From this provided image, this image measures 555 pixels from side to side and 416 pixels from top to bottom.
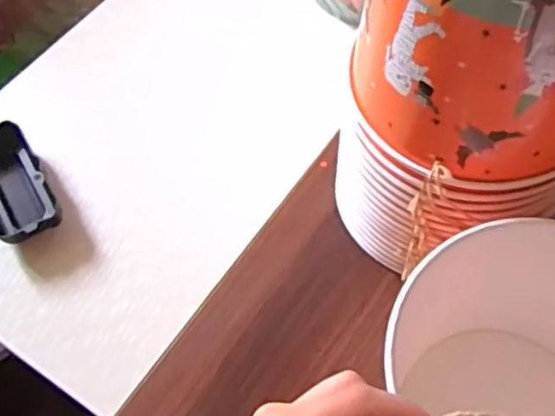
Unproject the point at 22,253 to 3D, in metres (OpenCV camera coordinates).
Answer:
(-0.195, 0.035, 0.500)

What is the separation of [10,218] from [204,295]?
0.560ft

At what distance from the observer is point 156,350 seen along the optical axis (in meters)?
0.456

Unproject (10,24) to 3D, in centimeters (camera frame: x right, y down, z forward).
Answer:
(-39.3, -27.1, 95.6)

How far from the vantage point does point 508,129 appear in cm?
31.8

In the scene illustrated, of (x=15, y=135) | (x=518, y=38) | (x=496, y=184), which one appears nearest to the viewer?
(x=518, y=38)

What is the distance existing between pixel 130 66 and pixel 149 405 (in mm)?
336

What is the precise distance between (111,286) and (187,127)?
184 mm

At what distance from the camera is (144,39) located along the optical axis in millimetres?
648

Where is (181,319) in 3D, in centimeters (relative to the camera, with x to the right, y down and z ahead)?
(-6.9, 8.0, 46.7)

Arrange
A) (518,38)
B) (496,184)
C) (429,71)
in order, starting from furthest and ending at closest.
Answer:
(496,184) > (429,71) > (518,38)

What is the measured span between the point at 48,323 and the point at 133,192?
0.125m

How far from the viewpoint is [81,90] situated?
0.600 metres

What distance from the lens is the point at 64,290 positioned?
48.6 cm

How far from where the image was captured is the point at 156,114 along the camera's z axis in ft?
1.985

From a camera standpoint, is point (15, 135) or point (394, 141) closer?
point (394, 141)

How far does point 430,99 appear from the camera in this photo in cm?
32.0

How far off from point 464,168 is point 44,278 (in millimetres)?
324

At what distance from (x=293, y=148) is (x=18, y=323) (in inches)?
10.92

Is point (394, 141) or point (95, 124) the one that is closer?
point (394, 141)

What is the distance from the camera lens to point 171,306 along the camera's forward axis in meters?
0.472

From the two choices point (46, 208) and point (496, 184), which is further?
point (46, 208)

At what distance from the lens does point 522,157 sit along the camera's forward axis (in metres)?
0.337
